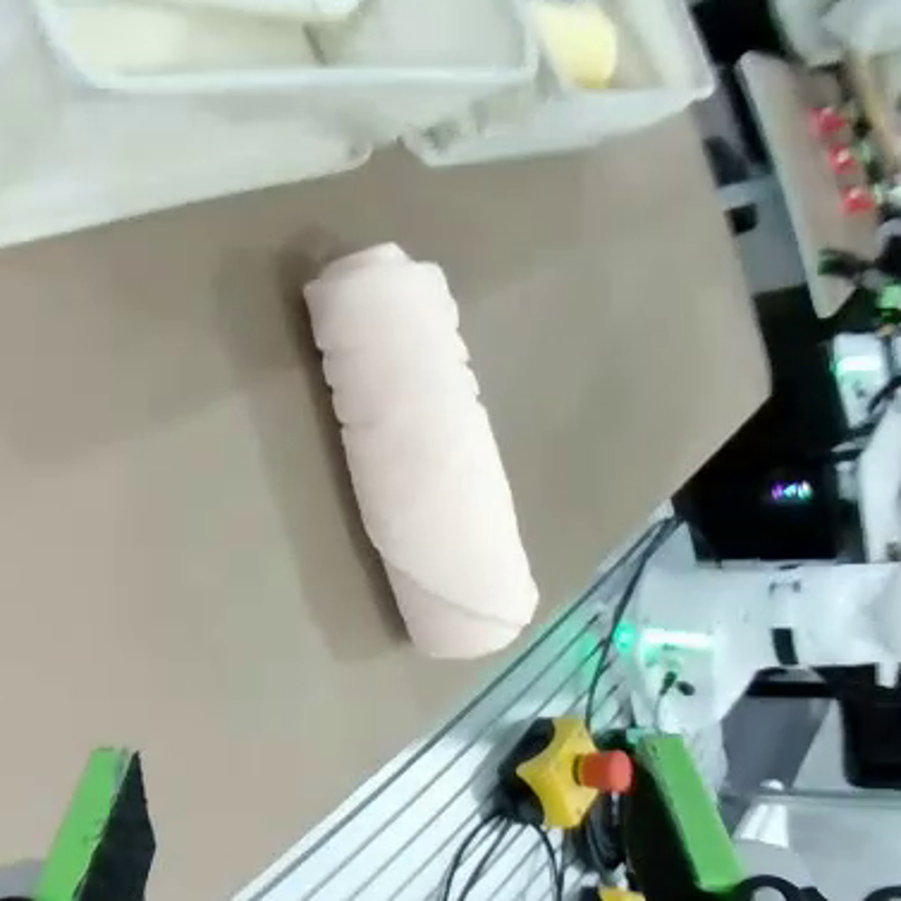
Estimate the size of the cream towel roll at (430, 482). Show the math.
Physical size ≈ 21.0 cm
Edge pixels: (362, 251), (480, 652)
Size in the image = √((480 - 362)² + (652 - 251)²) = 418 px
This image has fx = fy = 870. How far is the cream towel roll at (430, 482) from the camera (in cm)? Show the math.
Distance from the camera = focal length × physical size / size in the image = 870 × 21.0 / 418 = 43.7 cm
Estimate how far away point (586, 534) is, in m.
0.622
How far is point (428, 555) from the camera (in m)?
0.429
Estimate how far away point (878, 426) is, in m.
1.877
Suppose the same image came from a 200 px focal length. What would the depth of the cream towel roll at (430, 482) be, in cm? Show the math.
Distance from the camera = focal length × physical size / size in the image = 200 × 21.0 / 418 = 10.0 cm
